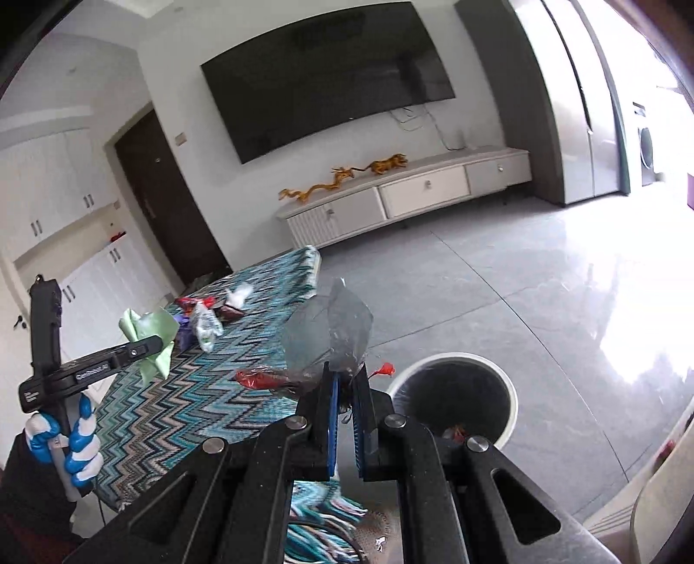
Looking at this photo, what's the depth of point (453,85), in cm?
134.0 centimeters

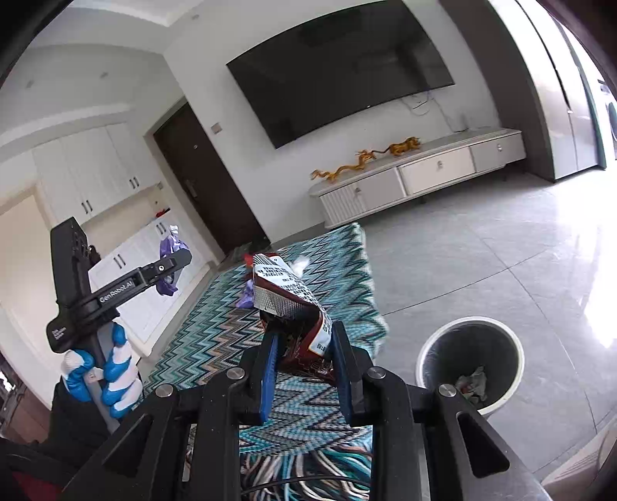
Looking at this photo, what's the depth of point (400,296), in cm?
100.4 centimeters

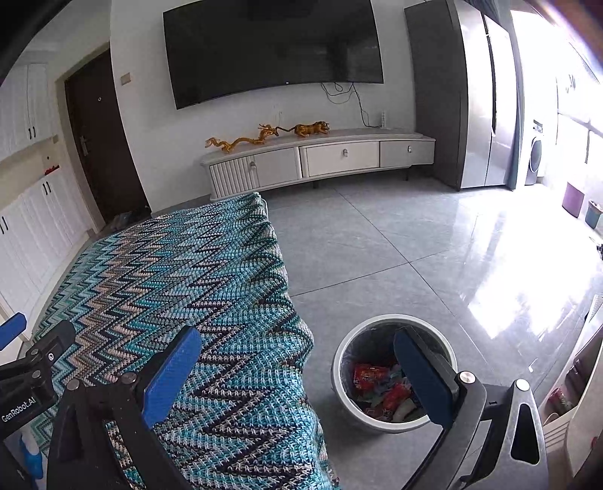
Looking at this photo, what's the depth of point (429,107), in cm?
142.4 centimeters

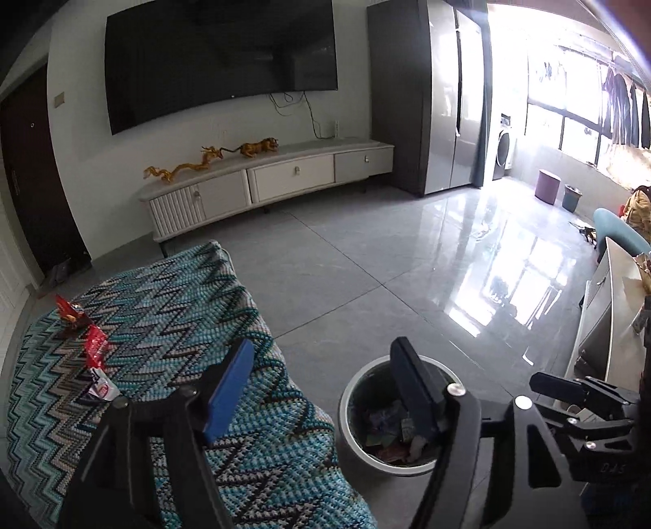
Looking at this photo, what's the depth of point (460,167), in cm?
187.7 centimeters

